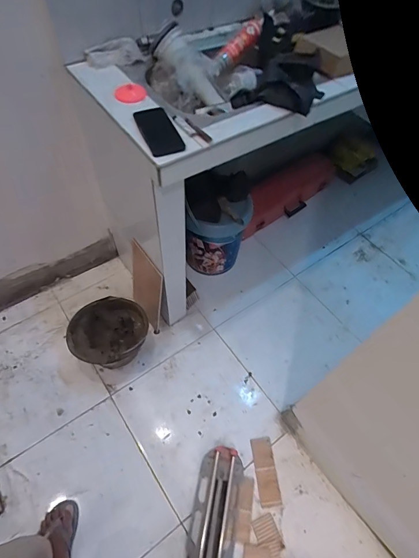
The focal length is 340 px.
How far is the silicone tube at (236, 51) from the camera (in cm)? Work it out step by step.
Edge pixels: (210, 73), (263, 20)
Physical size ≈ 24.5 cm
Size in pixels = √((263 − 210)² + (73 − 20)²) = 75 px
Distance = focal length × physical size ÷ size in pixels = 340 × 24.5 ÷ 75 = 111.1 cm
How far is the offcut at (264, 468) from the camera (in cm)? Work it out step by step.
Edge pixels: (260, 438), (271, 507)
Physical size ≈ 24.9 cm
Size in pixels = √((271 − 260)² + (507 − 438)²) = 70 px
Distance = focal length × physical size ÷ size in pixels = 340 × 24.9 ÷ 70 = 120.9 cm
